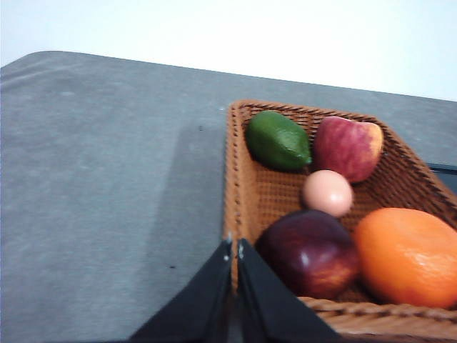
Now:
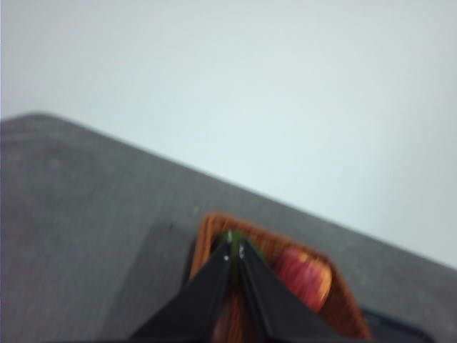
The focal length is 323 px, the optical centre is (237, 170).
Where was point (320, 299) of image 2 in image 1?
[373, 156]
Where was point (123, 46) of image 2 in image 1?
out of view
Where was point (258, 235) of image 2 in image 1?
[292, 111]
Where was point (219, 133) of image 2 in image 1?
[228, 21]
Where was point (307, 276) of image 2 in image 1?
[354, 136]
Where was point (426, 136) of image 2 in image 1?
out of view
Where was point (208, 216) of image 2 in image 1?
[233, 106]
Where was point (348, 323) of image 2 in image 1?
[409, 172]
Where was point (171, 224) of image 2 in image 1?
[200, 125]
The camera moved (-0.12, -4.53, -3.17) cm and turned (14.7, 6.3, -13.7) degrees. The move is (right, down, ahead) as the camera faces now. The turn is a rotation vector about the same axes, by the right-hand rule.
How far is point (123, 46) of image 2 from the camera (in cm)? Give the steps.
In image 1: out of view, so can't triangulate
Estimated depth ~ 66.6 cm
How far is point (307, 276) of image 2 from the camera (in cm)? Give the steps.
In image 1: (354, 136)
Lens distortion: small
Without the rotation = (354, 136) rotated by (-14.7, -6.3, 13.7) degrees = (312, 243)
Disparity in y = 243 - 276 = -33 px
Pixels from centre = 243 - 170 = 73 px
Depth = (focal length * move down - pixels from centre * move ahead) / disparity = (323 * (-4.53) - 73 * (-3.17)) / (-33) = (-1463.19 - (-231.41)) / (-33) = -1231.78 / (-33) = 37.3 cm
